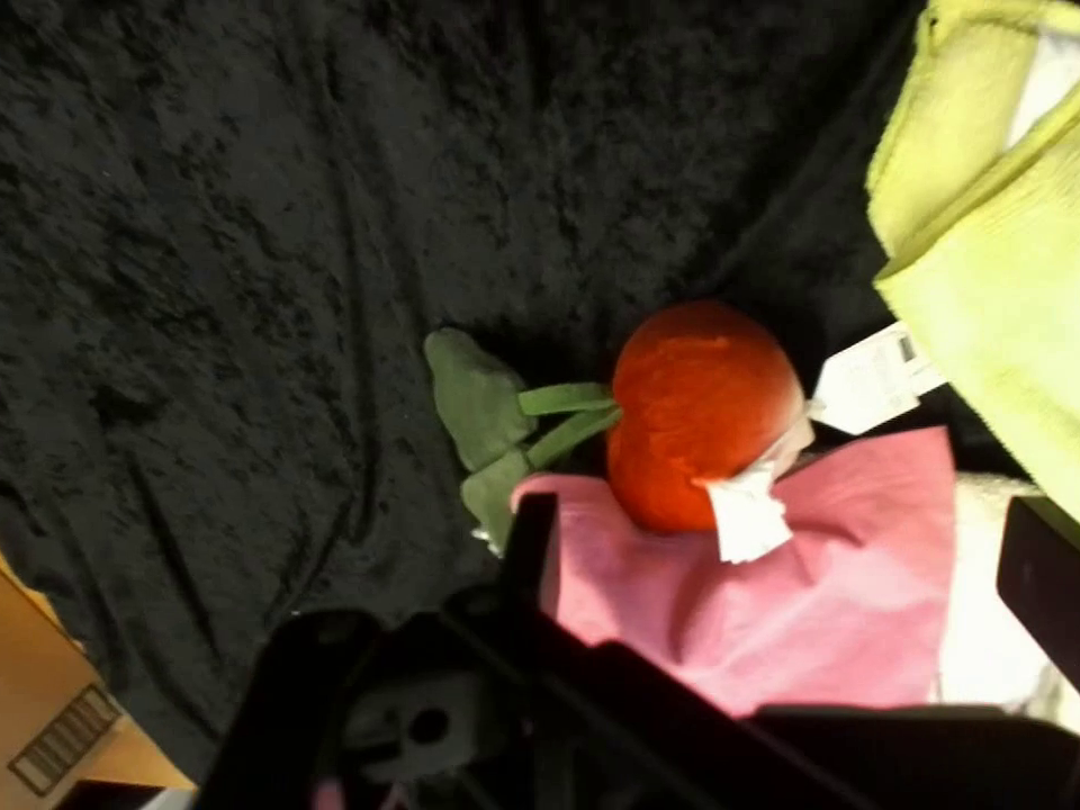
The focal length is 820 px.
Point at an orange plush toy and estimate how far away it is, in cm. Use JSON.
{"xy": [707, 380], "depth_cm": 26.6}
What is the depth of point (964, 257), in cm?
24.3
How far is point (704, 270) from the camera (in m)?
0.31
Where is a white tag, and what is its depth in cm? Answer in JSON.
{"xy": [876, 378], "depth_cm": 30.1}
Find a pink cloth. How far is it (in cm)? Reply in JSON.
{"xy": [807, 626], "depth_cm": 29.3}
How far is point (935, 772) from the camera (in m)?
0.09
